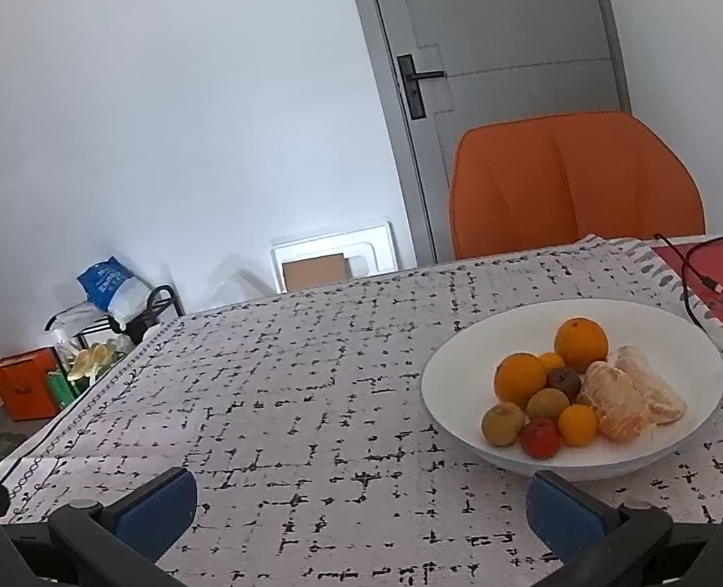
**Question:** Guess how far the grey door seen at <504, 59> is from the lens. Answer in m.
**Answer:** around 1.62 m

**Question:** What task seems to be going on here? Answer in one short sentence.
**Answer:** The gripper seems to be about to pick up fruit from a bowl on the table.

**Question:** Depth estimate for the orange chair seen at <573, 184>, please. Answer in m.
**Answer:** around 0.87 m

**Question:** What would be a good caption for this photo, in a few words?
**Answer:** Bowl of fruit on a patterned tablecloth

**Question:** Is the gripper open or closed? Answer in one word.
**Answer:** Open

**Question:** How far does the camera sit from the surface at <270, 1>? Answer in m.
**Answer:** around 1.64 m

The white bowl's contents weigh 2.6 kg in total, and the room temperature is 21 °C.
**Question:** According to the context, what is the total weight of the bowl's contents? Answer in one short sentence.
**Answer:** The bowl's contents weigh 2.6 kg in total.

